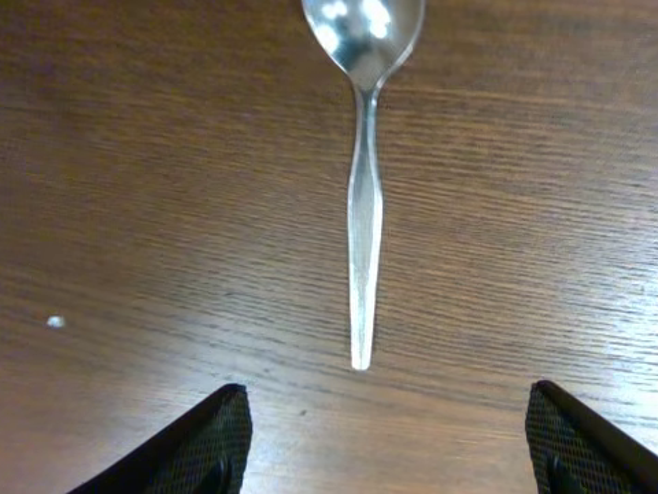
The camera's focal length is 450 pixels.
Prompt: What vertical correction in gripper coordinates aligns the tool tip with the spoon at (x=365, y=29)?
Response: Up: 7.2 cm

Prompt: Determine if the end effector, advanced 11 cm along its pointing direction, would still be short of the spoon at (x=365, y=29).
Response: No

